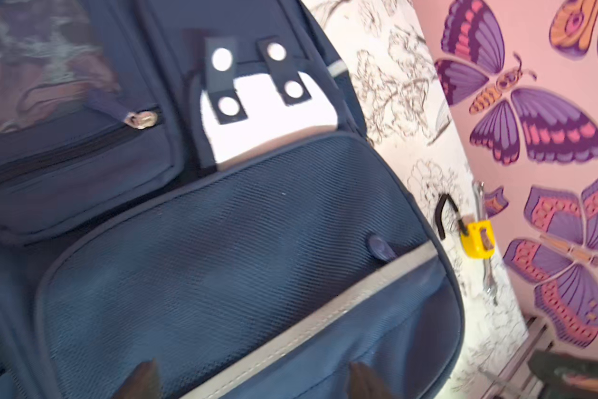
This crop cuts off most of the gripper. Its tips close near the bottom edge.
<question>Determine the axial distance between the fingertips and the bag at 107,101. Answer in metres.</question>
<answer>0.151 metres</answer>
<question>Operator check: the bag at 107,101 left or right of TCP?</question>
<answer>left</answer>
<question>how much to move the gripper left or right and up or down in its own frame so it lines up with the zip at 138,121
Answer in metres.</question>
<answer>left 0.072 metres / up 0.036 metres</answer>
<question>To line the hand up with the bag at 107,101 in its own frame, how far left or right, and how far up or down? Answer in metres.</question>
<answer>left 0.091 metres / up 0.047 metres</answer>
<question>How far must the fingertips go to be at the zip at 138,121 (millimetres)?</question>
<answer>168 millimetres</answer>
